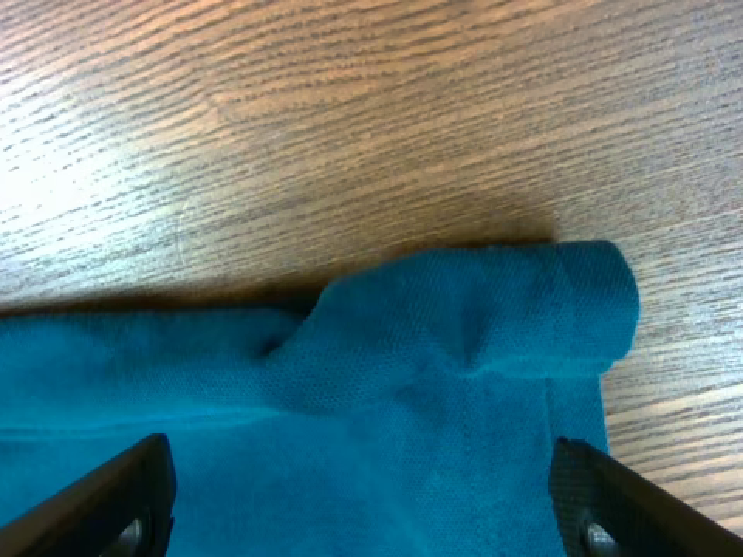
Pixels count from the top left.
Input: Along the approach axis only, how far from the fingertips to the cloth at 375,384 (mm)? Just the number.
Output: 35
